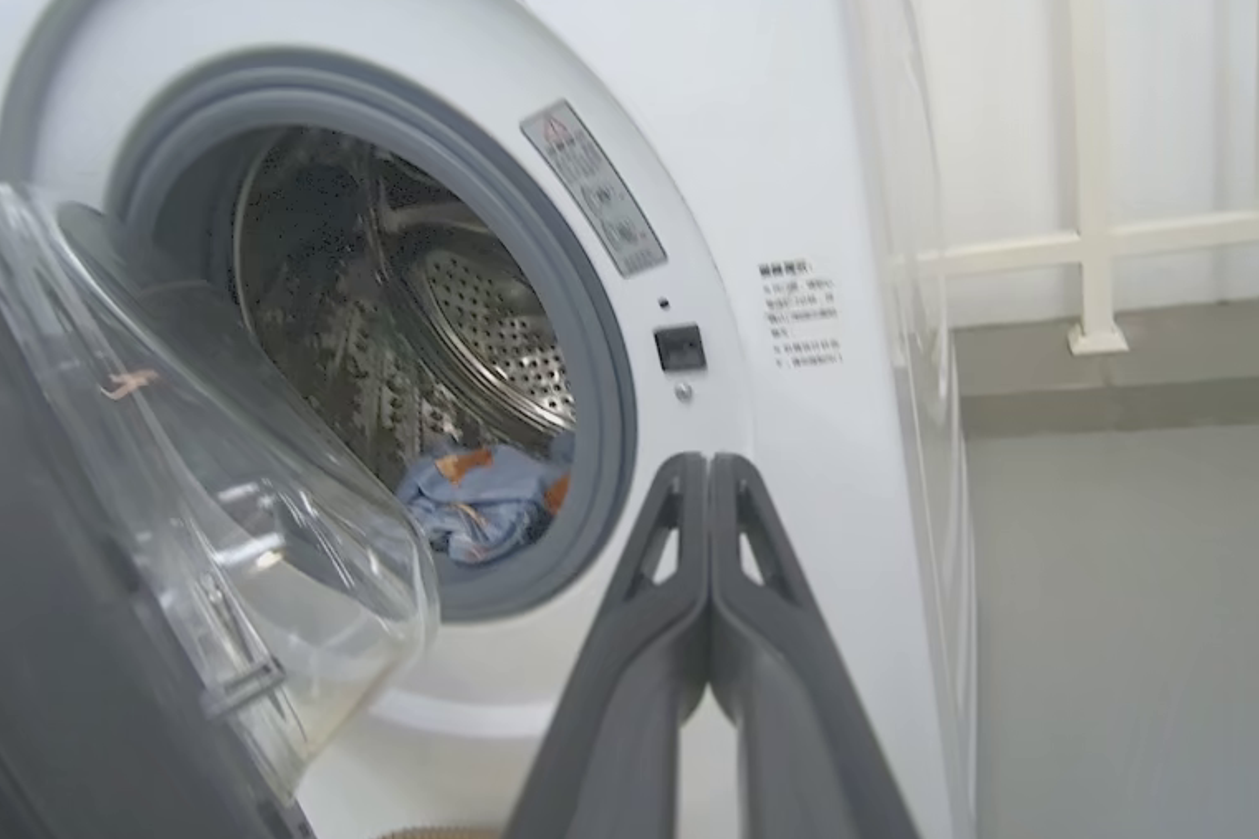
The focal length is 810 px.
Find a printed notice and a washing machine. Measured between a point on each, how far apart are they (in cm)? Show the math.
Printed notice: at (796, 290), depth ≈ 32.8 cm
Washing machine: at (320, 4), depth ≈ 35.8 cm
Gap across the image ≈ 24.5 cm
Depth gap = 35.8 - 32.8 = 3.0 cm
Total distance = √(gap across the image² + depth gap²) = √(24.5² + 3.0²) = 24.7 cm
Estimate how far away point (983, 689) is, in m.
0.70
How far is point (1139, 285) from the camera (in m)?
1.12
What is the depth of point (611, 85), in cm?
32.1
